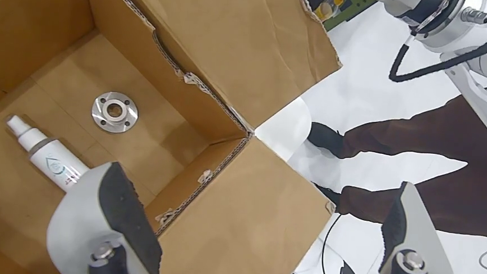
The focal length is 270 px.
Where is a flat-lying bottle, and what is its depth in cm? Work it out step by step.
Pixel: (47, 155)
Endpoints: (32, 163), (54, 139)
Apparent size = √((54 - 32)² + (163 - 139)²) = 33 px
Real size ≈ 3.8 cm
Depth = focal length · real size / apparent size = 270 · 3.8 / 33 = 31.1 cm
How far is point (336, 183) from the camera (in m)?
1.370
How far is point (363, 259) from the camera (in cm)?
145.6
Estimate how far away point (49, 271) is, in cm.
34.5
